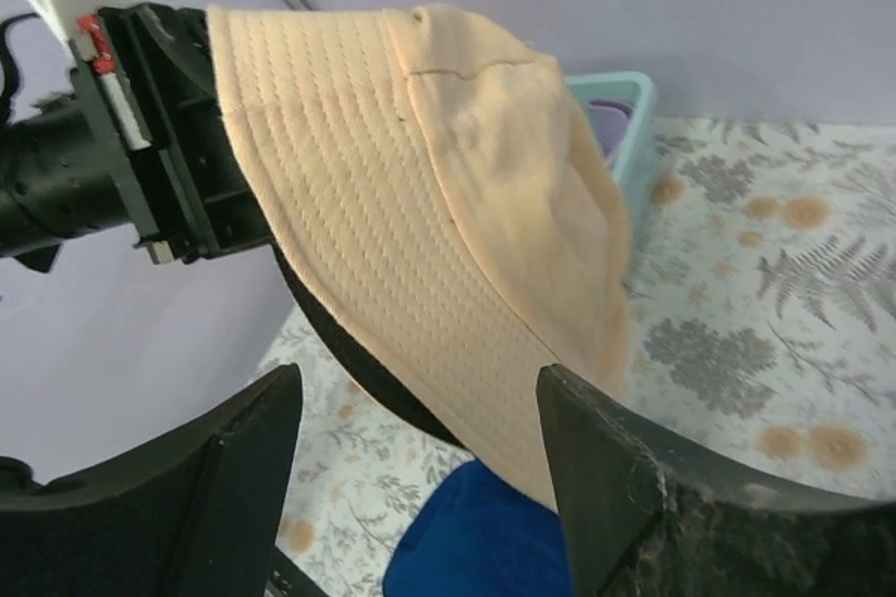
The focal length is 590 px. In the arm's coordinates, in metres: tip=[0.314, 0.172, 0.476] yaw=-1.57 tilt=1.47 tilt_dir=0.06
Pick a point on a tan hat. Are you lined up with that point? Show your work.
Tan hat: at (419, 157)
Spot straight below the gripper: (710, 581)
Error right in the image: about -0.002 m
Error up in the image: about 0.080 m
Image right, in the arm's axes = (cos(yaw), sin(yaw)) = (cos(-1.57), sin(-1.57)) = (0.001, -1.000)
Image up, in the arm's axes = (-sin(yaw), cos(yaw)) = (1.000, 0.001)
Move = error right * image right + error up * image up = -0.002 * (0.001, -1.000) + 0.080 * (1.000, 0.001) = (0.080, 0.002) m
New position = tip + move = (0.314, 0.172) + (0.080, 0.002) = (0.394, 0.174) m
Length of the move = sqrt(0.080^2 + 0.002^2) = 0.080 m
Lined up (within 0.02 m)? 0.080 >= 0.02, so no
